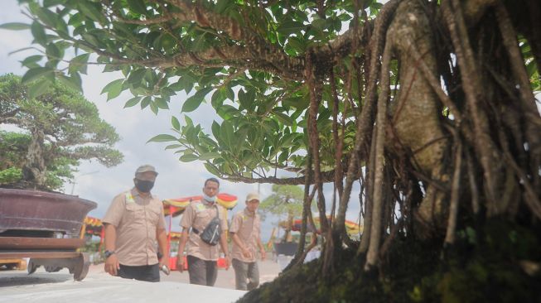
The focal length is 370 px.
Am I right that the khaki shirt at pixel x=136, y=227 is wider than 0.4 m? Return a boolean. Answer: true
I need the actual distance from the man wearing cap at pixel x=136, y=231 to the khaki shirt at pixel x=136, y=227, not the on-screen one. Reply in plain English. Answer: Straight-line distance, the man wearing cap at pixel x=136, y=231 to the khaki shirt at pixel x=136, y=227: 0.04 m.
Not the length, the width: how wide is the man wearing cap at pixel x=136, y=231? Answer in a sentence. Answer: The man wearing cap at pixel x=136, y=231 is roughly 0.55 m across.
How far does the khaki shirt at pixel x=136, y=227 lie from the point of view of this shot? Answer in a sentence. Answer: The z-distance from the camera to the khaki shirt at pixel x=136, y=227 is 3.30 m.
